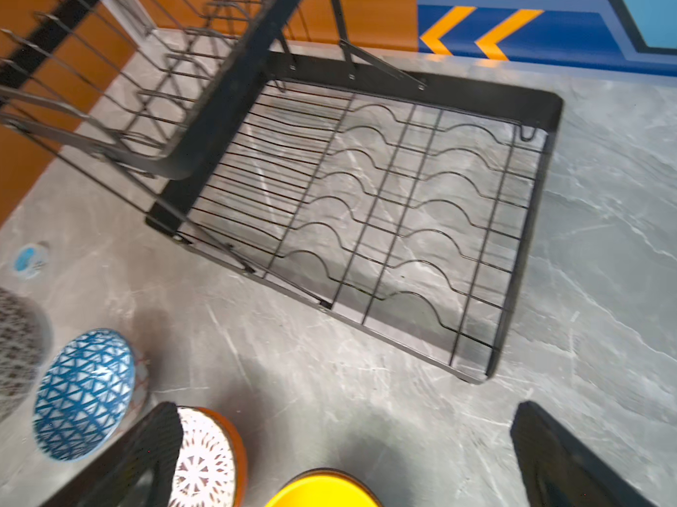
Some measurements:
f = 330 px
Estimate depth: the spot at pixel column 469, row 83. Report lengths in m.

0.368 m

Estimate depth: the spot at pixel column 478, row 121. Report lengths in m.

0.403 m

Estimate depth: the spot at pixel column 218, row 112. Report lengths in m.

0.183 m

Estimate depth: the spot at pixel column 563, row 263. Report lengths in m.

0.335 m

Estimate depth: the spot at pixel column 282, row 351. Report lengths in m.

0.379 m

